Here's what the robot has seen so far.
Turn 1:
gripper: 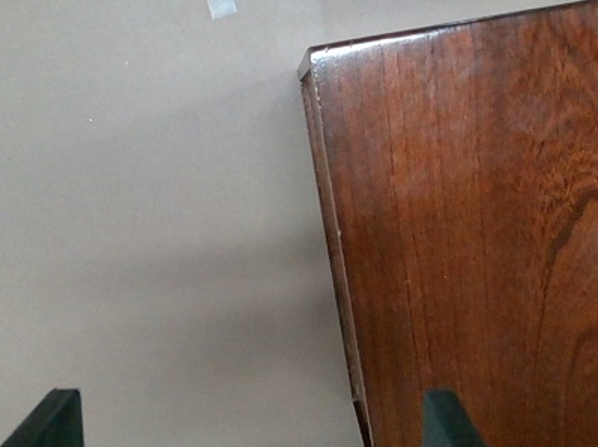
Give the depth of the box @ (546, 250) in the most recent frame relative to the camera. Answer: It's roughly 37.0 cm from the lens.
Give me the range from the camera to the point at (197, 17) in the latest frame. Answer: 52.9 cm from the camera.
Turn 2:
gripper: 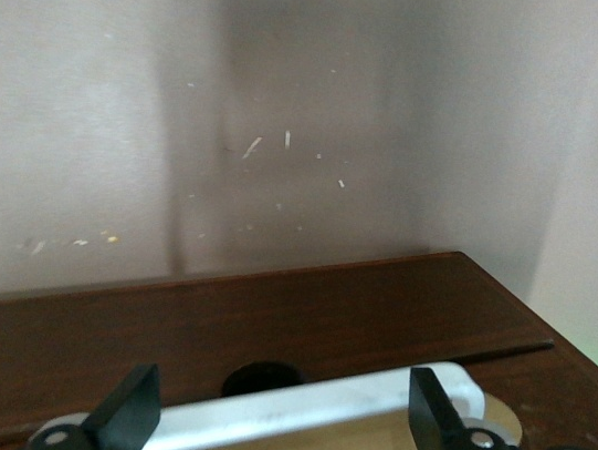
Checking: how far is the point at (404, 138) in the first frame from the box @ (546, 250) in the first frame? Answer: Looks like 11.5 cm.
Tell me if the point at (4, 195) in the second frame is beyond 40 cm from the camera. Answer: no
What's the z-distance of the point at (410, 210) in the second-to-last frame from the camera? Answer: I'd say 36.2 cm.
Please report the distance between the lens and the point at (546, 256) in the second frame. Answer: Somewhere near 35.6 cm.
